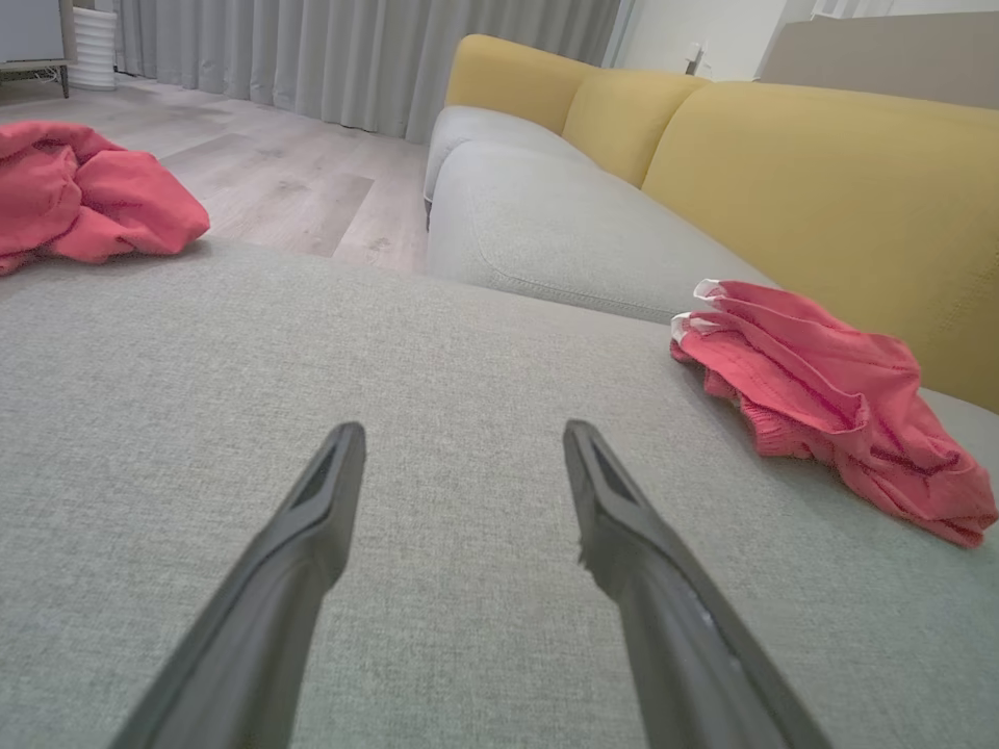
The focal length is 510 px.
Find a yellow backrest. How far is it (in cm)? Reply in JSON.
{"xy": [870, 194], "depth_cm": 76.1}
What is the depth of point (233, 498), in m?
0.187
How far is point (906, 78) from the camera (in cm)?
106.5
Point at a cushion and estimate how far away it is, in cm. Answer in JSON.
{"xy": [588, 248], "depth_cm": 68.9}
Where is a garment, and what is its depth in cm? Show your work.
Location: (819, 378)
Endpoints: (816, 459), (874, 335)
Span in the image = √((874 − 816)² + (459 − 335)²) = 137 px
Real span ≈ 7.6 cm
Depth = focal length × real span / span in the image = 510 × 7.6 / 137 = 28.3 cm
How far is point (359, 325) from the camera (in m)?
0.311
